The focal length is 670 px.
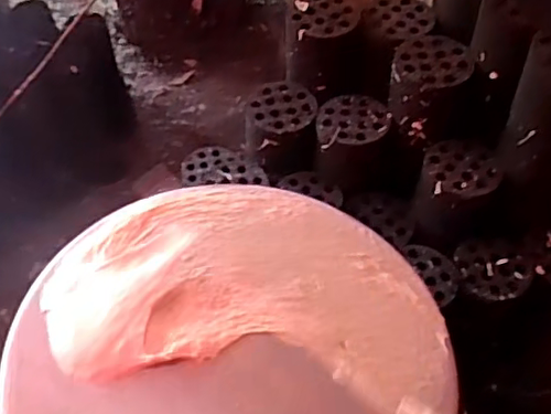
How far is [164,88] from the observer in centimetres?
191.8

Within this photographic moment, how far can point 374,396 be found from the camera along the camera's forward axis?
545mm

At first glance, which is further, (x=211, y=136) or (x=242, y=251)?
(x=211, y=136)

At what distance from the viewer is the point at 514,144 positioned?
2.753 feet

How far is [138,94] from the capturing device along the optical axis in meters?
1.93

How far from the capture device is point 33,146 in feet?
5.06

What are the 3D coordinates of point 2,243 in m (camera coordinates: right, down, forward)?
(-0.645, 0.086, 1.566)

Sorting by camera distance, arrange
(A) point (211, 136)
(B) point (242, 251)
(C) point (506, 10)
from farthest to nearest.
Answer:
1. (A) point (211, 136)
2. (C) point (506, 10)
3. (B) point (242, 251)

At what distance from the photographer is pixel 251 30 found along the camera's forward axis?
6.825 ft

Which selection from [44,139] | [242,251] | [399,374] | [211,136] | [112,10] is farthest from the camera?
[112,10]

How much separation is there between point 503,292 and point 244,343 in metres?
0.43

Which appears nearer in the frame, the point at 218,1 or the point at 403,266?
the point at 403,266

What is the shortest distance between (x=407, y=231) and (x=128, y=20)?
1.34 m

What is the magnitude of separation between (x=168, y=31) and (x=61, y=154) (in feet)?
1.79

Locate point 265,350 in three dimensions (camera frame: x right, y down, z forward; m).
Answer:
(-0.009, 0.120, 0.563)

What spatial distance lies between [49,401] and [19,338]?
0.07 metres

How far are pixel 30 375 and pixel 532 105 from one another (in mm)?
617

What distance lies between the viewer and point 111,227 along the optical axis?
2.144ft

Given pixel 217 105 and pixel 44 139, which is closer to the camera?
pixel 44 139

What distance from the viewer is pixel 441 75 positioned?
84.2 centimetres

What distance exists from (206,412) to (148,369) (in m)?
0.06

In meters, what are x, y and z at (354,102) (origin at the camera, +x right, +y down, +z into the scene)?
(0.109, -0.145, 0.935)

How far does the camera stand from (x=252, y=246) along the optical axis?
0.64 meters
